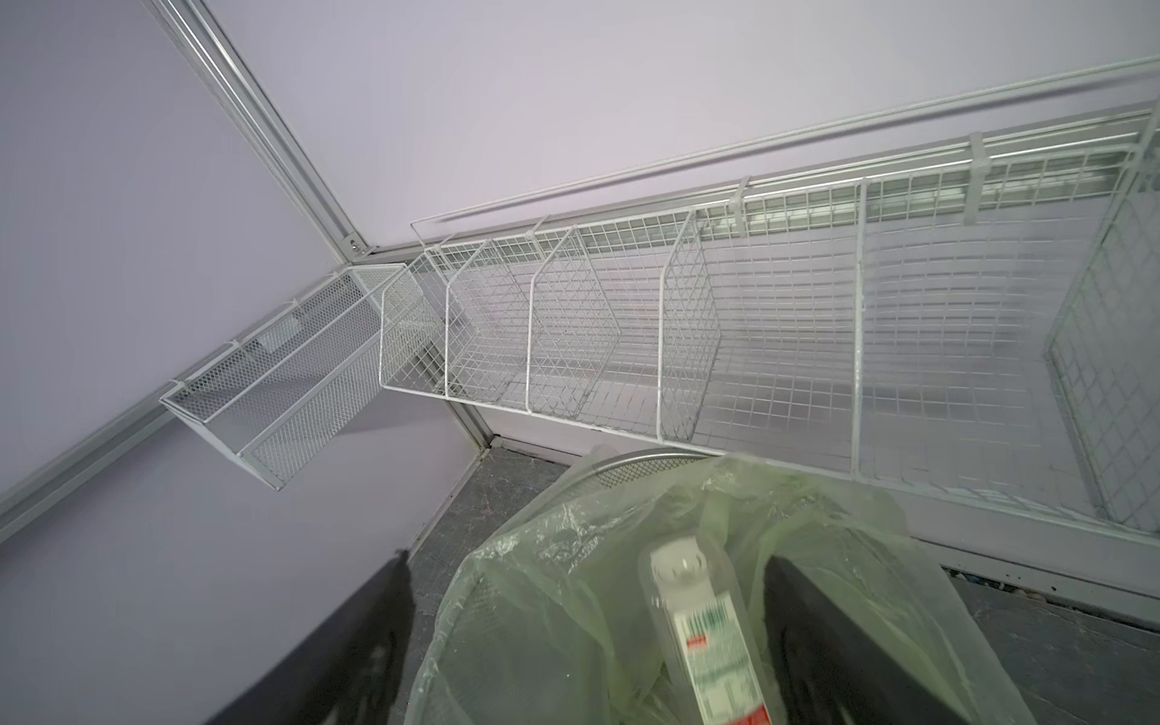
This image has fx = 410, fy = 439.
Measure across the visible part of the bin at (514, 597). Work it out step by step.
True span ≈ 26.3 cm
Opposite edges: (447, 589), (956, 589)
Span in the image = 956 − 447 = 509 px
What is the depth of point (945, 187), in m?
0.230
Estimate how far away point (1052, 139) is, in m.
0.203
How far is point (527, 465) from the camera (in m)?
0.726
